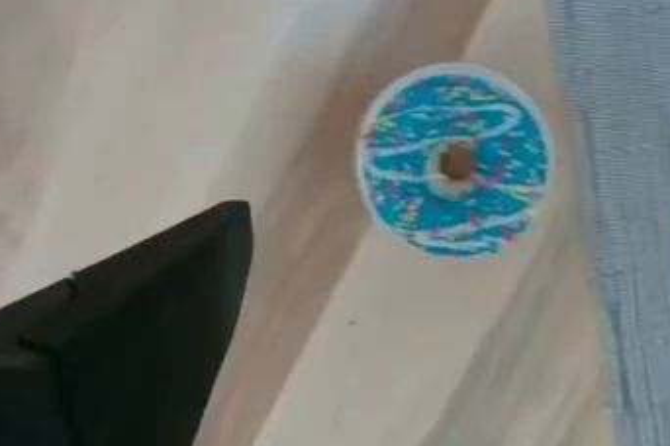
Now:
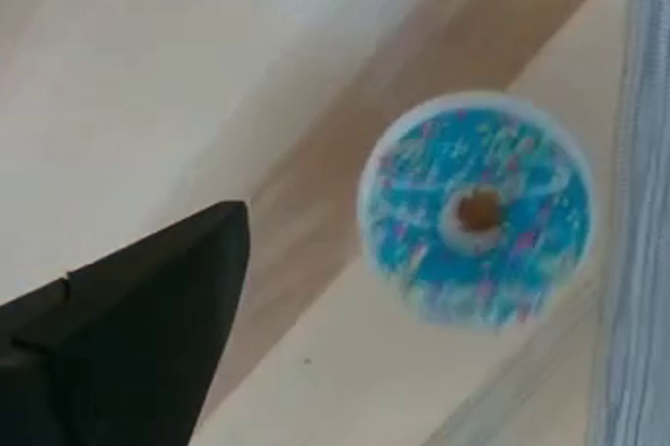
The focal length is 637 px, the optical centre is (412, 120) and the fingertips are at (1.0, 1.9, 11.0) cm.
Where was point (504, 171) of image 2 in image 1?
[465, 121]
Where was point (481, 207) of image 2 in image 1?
[457, 157]
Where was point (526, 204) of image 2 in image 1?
[490, 143]
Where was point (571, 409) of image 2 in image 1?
[577, 323]
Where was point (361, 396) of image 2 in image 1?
[400, 341]
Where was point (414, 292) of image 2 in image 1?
[418, 235]
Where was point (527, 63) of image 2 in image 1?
[471, 36]
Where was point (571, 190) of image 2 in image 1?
[523, 124]
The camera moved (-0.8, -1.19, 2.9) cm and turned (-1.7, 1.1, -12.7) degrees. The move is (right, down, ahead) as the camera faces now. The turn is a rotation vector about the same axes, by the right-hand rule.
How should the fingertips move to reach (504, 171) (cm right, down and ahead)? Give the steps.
Match in image 1: (465, 121)
Lens distortion: small
Corrected for the turn = (465, 121) rotated by (1.7, -1.1, 12.7) degrees = (453, 113)
Parallax in y = 113 − 171 = -58 px
Pixels from centre = 113 − 120 = -7 px
Depth = (focal length × move down − pixels from centre × move ahead) / parallax = (637 × (-1.19) − (-7) × 2.9) / (-58) = (-758.03 − (-20.3)) / (-58) = -737.73 / (-58) = 12.7 cm
Right of the camera = (x − centre x) × depth / focal length = (504 − 412) × 12.7 / 637 = 1.8 cm
Down from the camera = (y − centre y) × depth / focal length = (171 − 120) × 12.7 / 637 = 1.0 cm
From the fingertips = (right, down, depth) − fingertips = (1.8, 1.0, 12.7) − (1.0, 1.9, 11.0) = (0.8, -0.9, 1.7) cm
Between the fingers? no
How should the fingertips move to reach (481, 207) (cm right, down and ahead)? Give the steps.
Match in image 1: (457, 157)
Lens distortion: small
Corrected for the turn = (457, 157) rotated by (1.7, -1.1, 12.7) degrees = (438, 146)
Parallax in y = 146 − 207 = -61 px
Pixels from centre = 146 − 120 = 26 px
Depth = (focal length × move down − pixels from centre × move ahead) / parallax = (637 × (-1.19) − 26 × 2.9) / (-61) = (-758.03 − 75.4) / (-61) = -833.43 / (-61) = 13.7 cm
Right of the camera = (x − centre x) × depth / focal length = (481 − 412) × 13.7 / 637 = 1.5 cm
Down from the camera = (y − centre y) × depth / focal length = (207 − 120) × 13.7 / 637 = 1.9 cm
From the fingertips = (right, down, depth) − fingertips = (1.5, 1.9, 13.7) − (1.0, 1.9, 11.0) = (0.5, 0.0, 2.7) cm
Between the fingers? no
